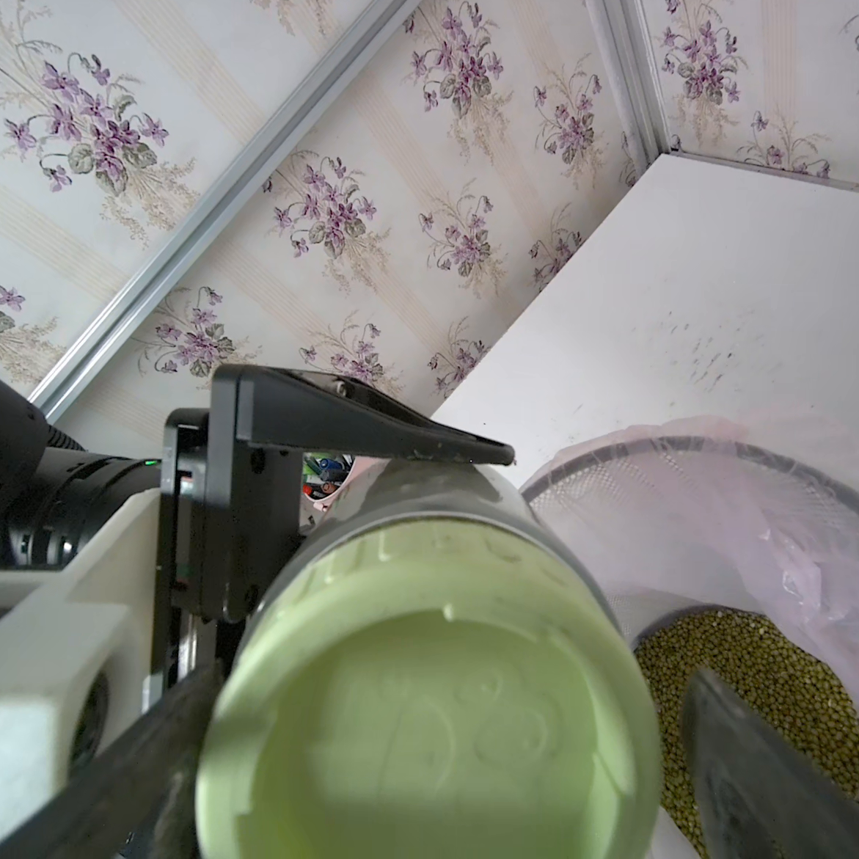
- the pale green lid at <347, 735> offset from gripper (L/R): left: 18 mm
